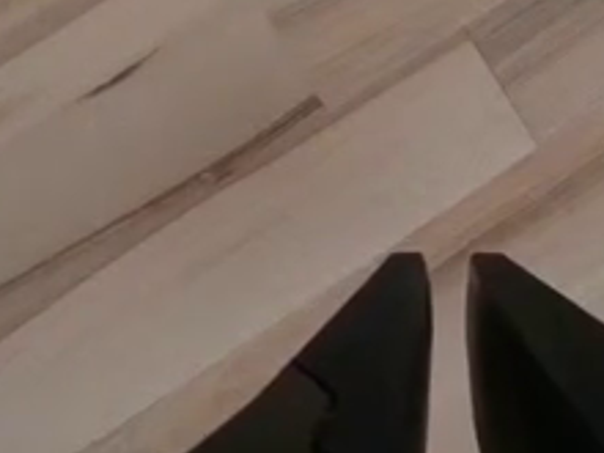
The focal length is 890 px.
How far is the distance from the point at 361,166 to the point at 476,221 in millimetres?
42

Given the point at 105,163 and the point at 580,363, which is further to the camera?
the point at 105,163

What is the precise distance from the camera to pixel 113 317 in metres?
0.285

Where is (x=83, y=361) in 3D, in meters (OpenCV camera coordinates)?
(-0.067, 0.041, 0.286)

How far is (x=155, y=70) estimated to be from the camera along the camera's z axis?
27.8 cm

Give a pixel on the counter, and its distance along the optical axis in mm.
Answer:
(34, 59), 277 mm

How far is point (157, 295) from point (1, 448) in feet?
0.219

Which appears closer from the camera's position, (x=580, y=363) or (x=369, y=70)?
(x=580, y=363)

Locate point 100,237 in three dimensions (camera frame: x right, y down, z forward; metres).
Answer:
(-0.062, 0.003, 0.282)

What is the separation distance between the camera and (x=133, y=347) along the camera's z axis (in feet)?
0.938

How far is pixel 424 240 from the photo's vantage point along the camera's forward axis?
286 millimetres

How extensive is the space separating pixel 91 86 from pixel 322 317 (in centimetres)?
10.2

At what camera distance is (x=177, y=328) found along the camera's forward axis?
286 mm

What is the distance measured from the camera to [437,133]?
0.930 ft

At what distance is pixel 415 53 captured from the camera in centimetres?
28.1

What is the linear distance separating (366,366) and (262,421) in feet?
0.038

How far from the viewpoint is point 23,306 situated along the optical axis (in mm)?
283
